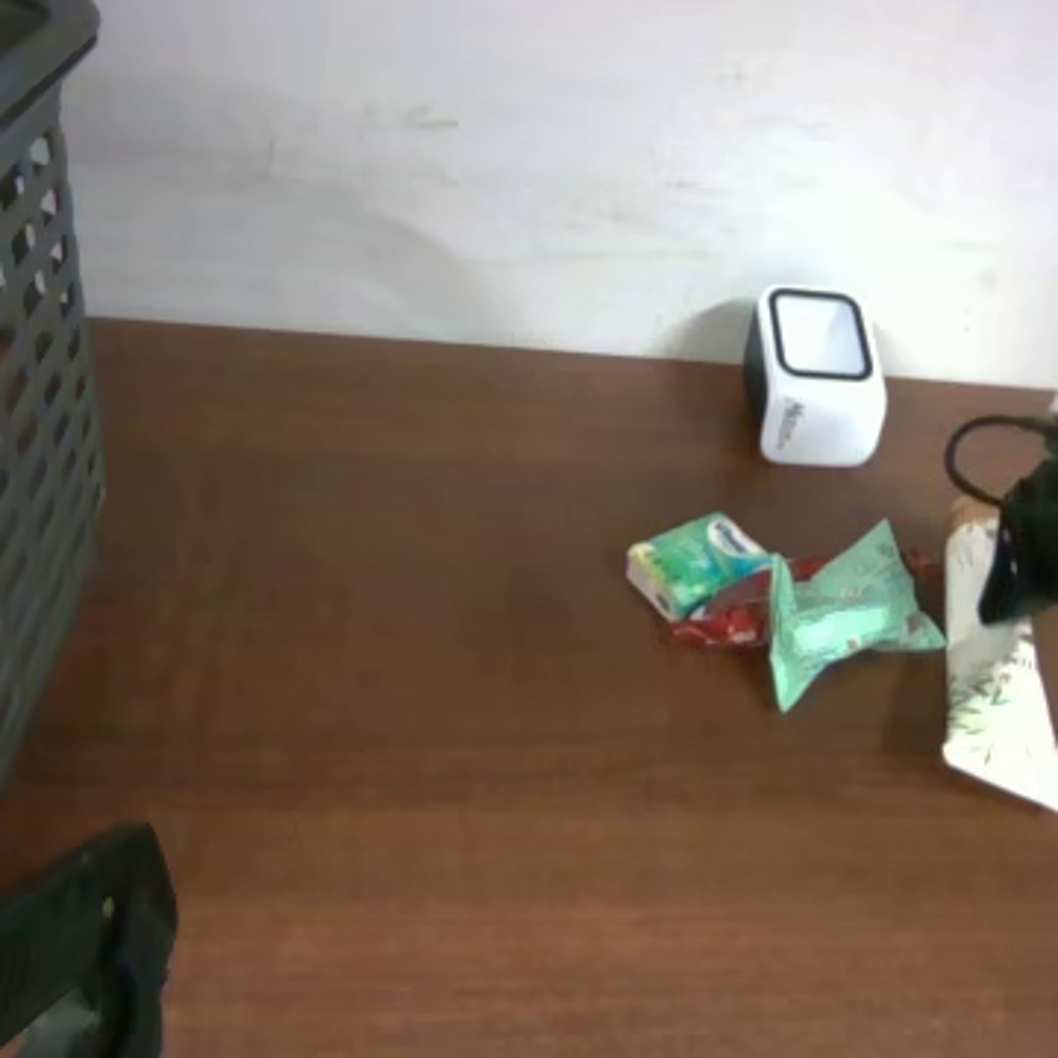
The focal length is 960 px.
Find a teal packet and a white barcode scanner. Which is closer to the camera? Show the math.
Teal packet: at (844, 615), depth ≈ 55.2 cm
White barcode scanner: at (812, 368), depth ≈ 69.3 cm
Depths: 55.2 < 69.3
Closer: teal packet
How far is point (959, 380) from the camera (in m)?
0.85
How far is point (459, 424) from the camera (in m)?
0.69
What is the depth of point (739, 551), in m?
0.60
